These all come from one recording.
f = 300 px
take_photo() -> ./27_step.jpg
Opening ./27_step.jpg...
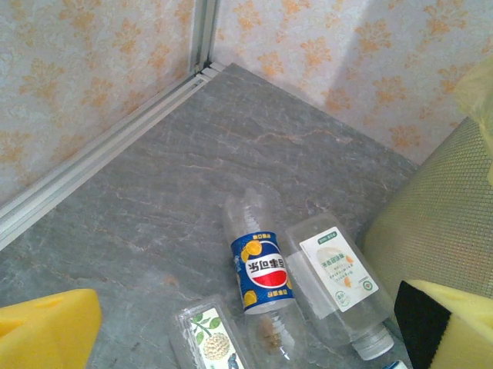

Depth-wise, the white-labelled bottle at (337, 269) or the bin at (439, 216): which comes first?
bin
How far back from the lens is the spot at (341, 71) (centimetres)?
52.9
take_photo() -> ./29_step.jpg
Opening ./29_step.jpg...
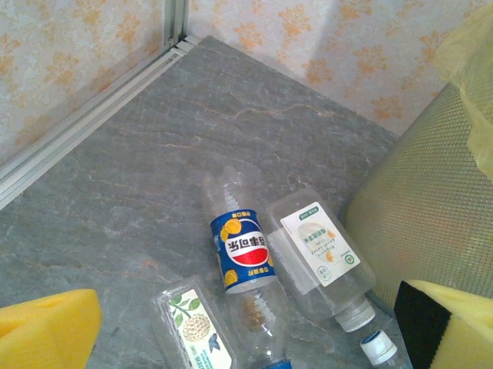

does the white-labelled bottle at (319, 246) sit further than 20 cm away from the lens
yes
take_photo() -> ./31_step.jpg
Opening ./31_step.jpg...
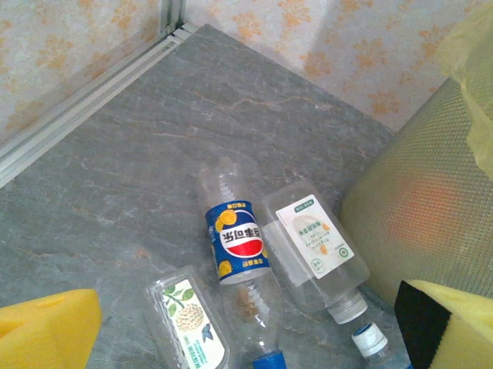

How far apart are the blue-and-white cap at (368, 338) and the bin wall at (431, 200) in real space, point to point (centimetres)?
15.8
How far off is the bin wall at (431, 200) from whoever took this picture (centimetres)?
26.5
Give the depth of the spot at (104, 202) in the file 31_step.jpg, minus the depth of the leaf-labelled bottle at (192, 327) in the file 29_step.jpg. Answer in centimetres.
9.0
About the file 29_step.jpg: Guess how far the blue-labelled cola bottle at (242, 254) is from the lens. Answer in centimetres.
31.1
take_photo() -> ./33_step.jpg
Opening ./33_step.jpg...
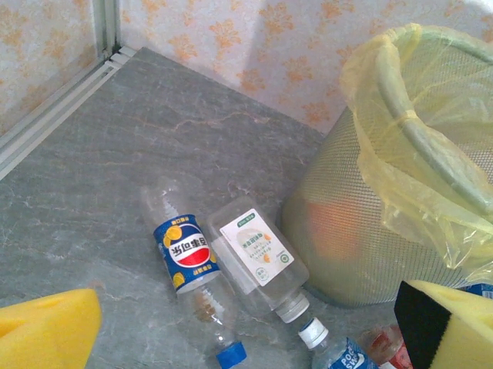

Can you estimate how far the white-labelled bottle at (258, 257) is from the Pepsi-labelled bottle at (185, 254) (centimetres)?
9.1
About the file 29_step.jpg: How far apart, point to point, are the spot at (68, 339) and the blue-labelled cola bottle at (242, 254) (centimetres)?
23.7
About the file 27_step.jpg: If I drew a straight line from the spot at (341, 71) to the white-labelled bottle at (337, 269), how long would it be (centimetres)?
35.4
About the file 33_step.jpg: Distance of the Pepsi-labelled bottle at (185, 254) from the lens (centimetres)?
34.1
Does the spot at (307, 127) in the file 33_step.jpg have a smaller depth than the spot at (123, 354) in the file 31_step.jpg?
no
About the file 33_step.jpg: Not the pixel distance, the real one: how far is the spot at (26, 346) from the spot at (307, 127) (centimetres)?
59.9
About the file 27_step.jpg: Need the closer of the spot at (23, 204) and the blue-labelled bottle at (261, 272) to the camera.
blue-labelled bottle at (261, 272)
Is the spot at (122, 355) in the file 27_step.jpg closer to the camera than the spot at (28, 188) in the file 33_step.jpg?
yes
